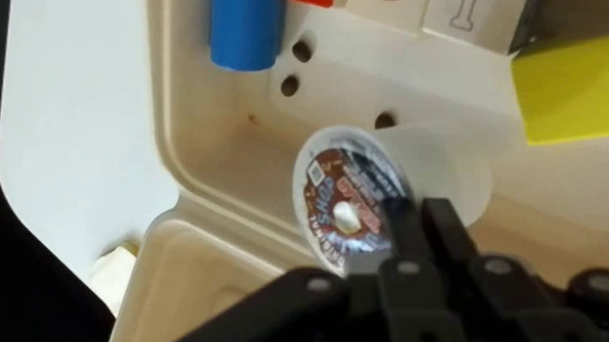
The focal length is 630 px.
the printed brown foil lid at (336,196) camera range	17.1 cm
point (61,75) camera range	39.3 cm
point (172,250) camera range	31.4 cm
point (364,299) camera range	12.5 cm
point (387,233) camera range	14.9 cm
